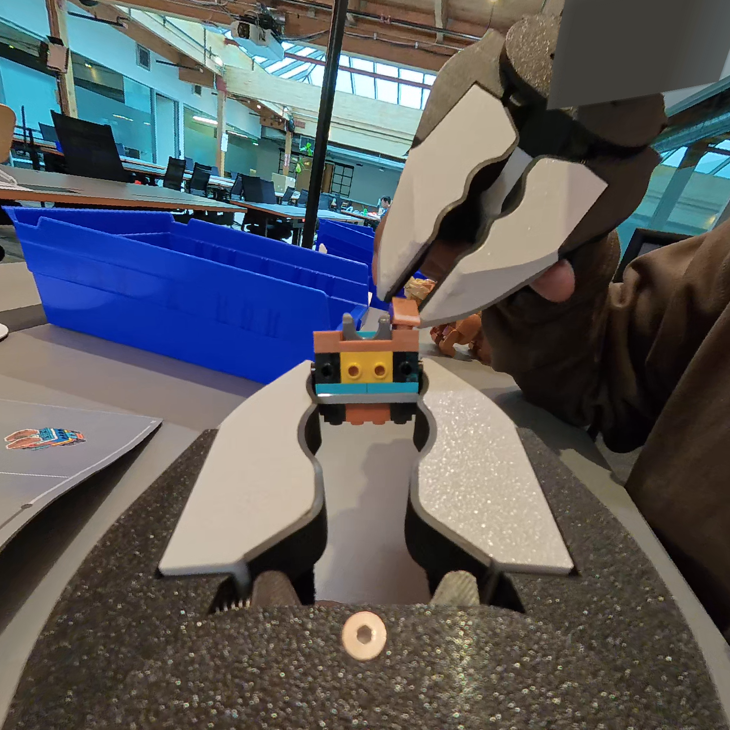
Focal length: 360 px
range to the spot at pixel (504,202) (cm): 15
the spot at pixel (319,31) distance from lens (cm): 533
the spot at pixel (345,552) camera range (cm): 19
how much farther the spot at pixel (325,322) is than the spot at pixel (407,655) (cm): 25
